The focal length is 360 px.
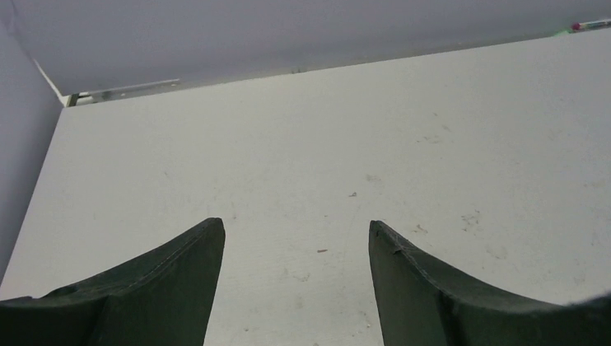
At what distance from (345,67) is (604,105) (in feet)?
1.39

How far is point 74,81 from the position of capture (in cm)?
64.8

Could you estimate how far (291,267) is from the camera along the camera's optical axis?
421 millimetres

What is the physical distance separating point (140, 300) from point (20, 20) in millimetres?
672

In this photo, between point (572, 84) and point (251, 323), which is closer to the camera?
point (251, 323)

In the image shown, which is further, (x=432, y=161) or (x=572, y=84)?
(x=572, y=84)

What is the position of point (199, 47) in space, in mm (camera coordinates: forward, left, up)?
(641, 188, 223)

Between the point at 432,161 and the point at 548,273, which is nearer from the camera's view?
the point at 548,273

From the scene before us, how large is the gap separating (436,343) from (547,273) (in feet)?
1.38

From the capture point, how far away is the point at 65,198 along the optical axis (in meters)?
0.50

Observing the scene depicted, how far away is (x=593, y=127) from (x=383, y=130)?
0.32m

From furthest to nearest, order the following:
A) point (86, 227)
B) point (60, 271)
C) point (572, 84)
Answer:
point (572, 84)
point (86, 227)
point (60, 271)

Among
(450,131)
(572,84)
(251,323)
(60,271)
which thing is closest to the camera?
(251,323)

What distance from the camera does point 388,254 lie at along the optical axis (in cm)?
11.1

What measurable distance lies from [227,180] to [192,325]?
0.41 m

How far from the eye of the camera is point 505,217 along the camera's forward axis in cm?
44.5

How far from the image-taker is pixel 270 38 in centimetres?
64.9

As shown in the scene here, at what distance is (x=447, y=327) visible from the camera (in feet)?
0.21

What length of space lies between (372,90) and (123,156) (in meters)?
0.42

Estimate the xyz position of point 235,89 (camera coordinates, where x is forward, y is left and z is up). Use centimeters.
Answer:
(63.8, 12.5, 14.8)

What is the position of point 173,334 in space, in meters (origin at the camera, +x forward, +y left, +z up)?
(0.094, 0.036, -0.044)

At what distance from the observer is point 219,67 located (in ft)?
2.22

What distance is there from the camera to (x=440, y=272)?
0.09 meters
